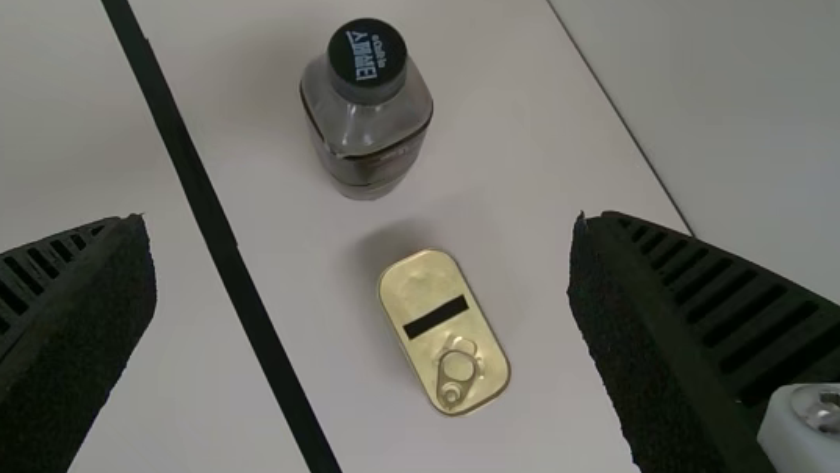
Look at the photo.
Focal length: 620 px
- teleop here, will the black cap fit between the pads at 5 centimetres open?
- yes
